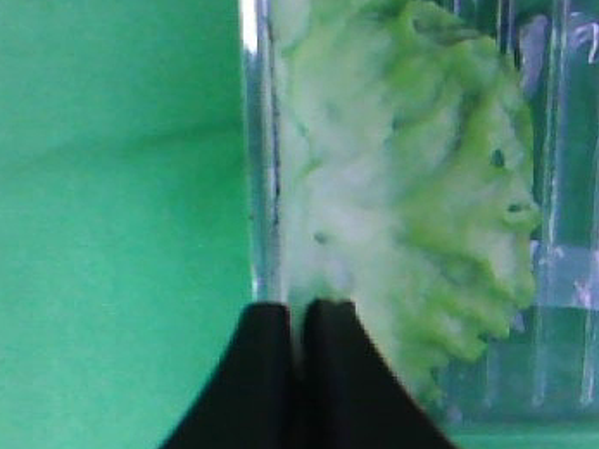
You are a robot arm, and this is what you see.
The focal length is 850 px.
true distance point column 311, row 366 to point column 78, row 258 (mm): 106
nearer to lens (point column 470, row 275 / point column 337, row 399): point column 337, row 399
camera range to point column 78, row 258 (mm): 195
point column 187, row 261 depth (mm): 196
